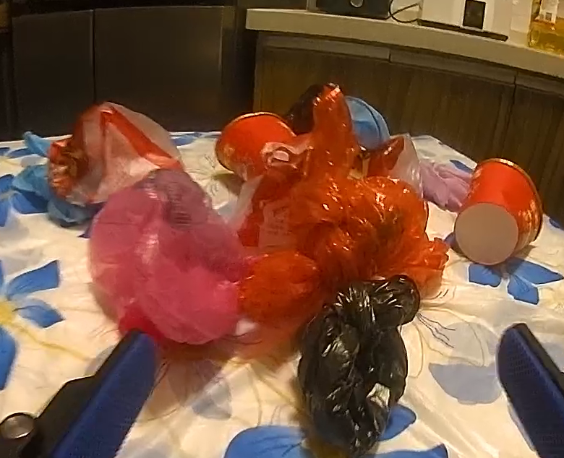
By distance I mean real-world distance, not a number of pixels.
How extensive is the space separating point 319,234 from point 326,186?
1.05 inches

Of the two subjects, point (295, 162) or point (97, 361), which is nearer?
point (97, 361)

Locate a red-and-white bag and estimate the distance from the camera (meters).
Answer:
(111,161), 0.307 meters

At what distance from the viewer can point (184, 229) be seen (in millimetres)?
190

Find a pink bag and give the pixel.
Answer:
[169,269]

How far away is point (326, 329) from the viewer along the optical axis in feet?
0.615

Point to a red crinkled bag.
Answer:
(357, 233)

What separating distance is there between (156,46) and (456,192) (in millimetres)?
801

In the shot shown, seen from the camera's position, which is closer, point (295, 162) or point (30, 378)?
point (30, 378)

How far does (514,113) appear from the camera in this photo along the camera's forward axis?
0.902 m

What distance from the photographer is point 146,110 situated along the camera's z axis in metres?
1.017

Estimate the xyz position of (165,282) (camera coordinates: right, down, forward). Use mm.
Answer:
(-46, 21, 174)

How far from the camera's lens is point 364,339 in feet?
0.616

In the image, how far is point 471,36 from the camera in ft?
2.764

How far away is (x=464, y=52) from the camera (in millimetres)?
865

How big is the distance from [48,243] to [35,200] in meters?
0.080

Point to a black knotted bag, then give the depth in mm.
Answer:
(357, 363), 179 mm

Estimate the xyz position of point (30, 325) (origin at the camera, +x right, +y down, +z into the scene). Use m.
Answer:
(-0.143, 0.055, 0.220)

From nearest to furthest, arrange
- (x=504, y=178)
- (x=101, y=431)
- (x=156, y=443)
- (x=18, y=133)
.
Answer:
(x=101, y=431) < (x=156, y=443) < (x=504, y=178) < (x=18, y=133)

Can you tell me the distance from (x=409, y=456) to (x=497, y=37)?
122.3cm

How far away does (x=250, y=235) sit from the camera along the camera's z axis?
0.281 metres
